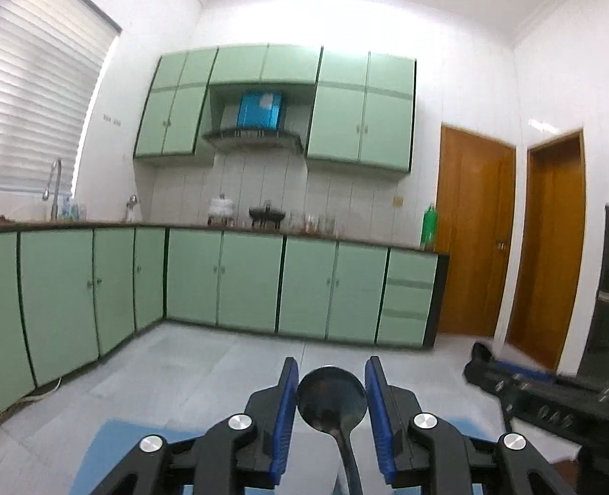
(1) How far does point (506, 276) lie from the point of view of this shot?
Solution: approximately 2472 millimetres
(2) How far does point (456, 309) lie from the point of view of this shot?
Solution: approximately 2529 millimetres
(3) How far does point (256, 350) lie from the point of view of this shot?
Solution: approximately 1867 millimetres
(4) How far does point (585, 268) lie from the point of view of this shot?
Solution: approximately 1428 millimetres
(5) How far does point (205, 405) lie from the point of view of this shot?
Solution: approximately 1149 millimetres
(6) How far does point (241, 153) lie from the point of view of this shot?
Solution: approximately 2610 millimetres
